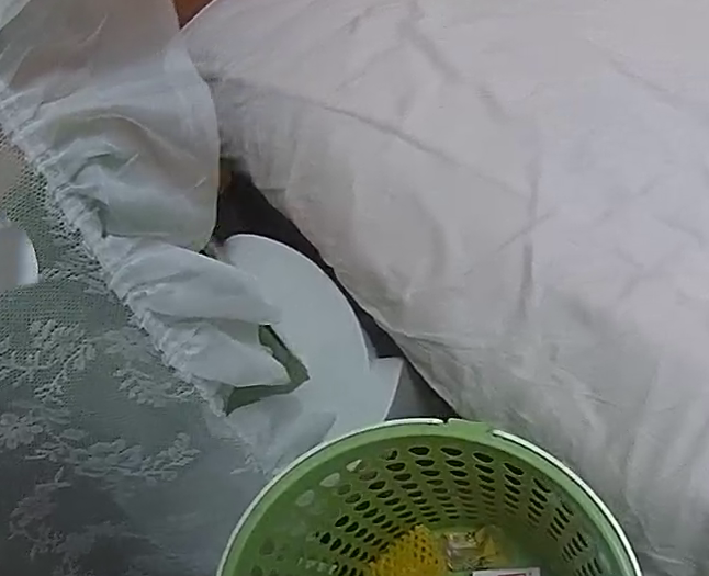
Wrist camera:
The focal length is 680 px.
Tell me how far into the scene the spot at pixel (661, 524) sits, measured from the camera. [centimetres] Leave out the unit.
39.1
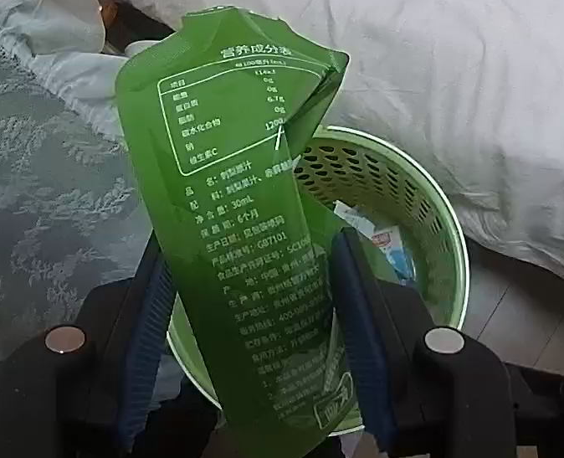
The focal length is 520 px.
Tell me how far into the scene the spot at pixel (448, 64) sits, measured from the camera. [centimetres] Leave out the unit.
43.3
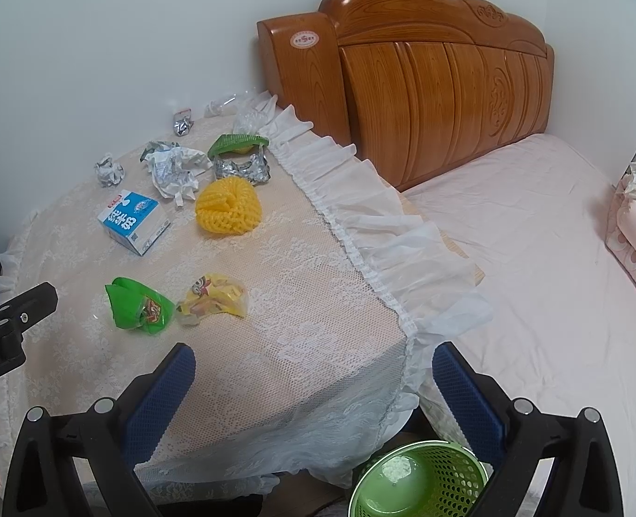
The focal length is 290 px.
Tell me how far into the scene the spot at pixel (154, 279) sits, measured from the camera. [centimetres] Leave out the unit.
29.5
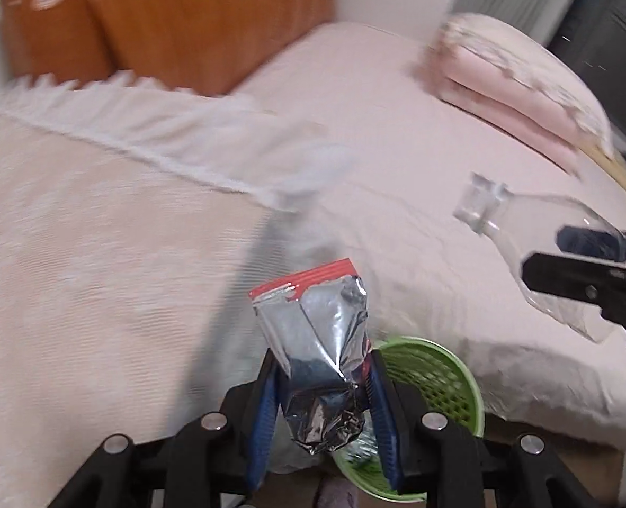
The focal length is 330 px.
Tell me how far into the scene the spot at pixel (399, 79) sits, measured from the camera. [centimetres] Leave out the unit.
104.3
